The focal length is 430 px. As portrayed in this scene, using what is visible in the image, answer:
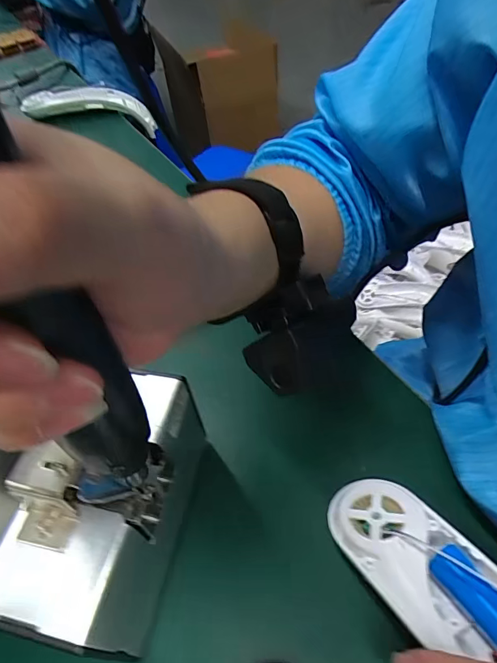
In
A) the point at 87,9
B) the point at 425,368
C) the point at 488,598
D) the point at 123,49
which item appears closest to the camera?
the point at 488,598

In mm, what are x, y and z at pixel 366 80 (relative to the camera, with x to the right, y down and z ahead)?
(66, -141, 242)

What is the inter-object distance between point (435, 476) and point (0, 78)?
82.9 cm

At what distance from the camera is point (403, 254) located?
307mm

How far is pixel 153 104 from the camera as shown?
1421 millimetres

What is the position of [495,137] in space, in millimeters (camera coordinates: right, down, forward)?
(100, -79, 175)

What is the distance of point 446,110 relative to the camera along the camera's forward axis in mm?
211

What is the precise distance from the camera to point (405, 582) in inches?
8.23

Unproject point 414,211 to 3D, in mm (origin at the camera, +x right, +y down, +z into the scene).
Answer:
(104, -75, 271)

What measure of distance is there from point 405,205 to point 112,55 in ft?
4.163

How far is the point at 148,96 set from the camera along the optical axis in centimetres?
143.1

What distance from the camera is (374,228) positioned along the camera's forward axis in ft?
0.891

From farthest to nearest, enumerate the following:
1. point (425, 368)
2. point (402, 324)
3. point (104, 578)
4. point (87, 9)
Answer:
1. point (87, 9)
2. point (402, 324)
3. point (425, 368)
4. point (104, 578)

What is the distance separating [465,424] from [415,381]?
123 millimetres

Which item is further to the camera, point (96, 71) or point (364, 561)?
point (96, 71)

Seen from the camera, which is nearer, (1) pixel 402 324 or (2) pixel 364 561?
(2) pixel 364 561

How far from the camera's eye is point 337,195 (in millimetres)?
256

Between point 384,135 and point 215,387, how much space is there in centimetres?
18.3

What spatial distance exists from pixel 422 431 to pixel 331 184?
6.90 inches

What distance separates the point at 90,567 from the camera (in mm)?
180

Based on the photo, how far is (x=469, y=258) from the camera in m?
0.332

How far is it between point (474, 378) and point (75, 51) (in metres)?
1.391

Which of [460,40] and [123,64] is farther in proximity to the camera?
[123,64]
